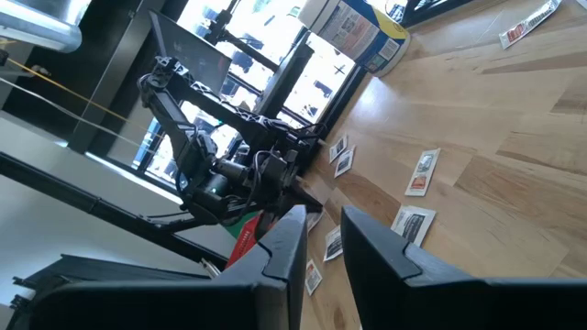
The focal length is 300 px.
Please report the distance between the lens and the spot at pixel 479,248. (Unit: centimeters) Digits only.
Answer: 23.7
Does the spot at pixel 44,21 appear closer to the camera than the spot at pixel 271,268 in this picture? Write 1 for yes and 0 for no.
Answer: 0
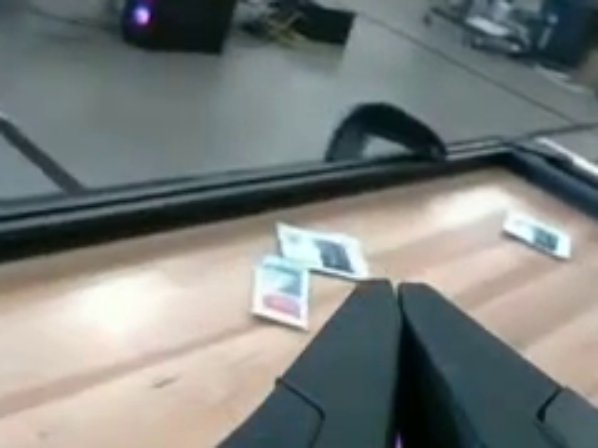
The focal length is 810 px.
Please report the distance between the lens and the spot at pixel 586,254. (Unit: centimeters) Digits only.
Answer: 65.0
Does the spot at pixel 344,364 appear closer to the camera than the spot at pixel 549,18 in this picture? Write 1 for yes and 0 for no.
Answer: 1
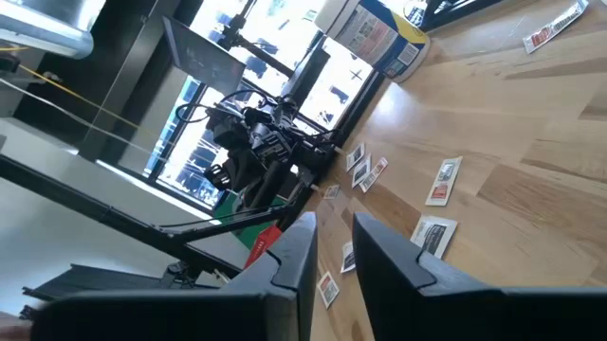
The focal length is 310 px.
Please report the distance between the lens and the spot at pixel 154,98. (Unit: centimeters) Digits only.
Answer: 266.1
Does the spot at pixel 185,170 appear closer to the camera than the spot at pixel 515,21 in this picture? Write 1 for yes and 0 for no.
Answer: 0
